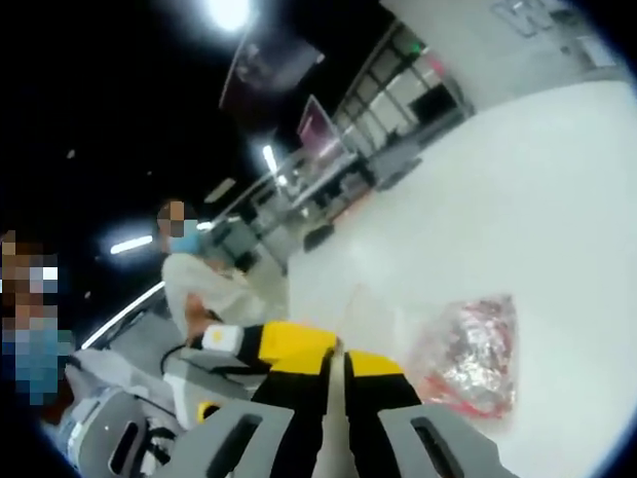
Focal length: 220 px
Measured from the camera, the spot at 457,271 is 15.3 centimeters away.
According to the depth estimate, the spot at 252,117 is 80.5 centimeters from the camera.
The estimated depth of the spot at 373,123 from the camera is 427.1 centimeters.
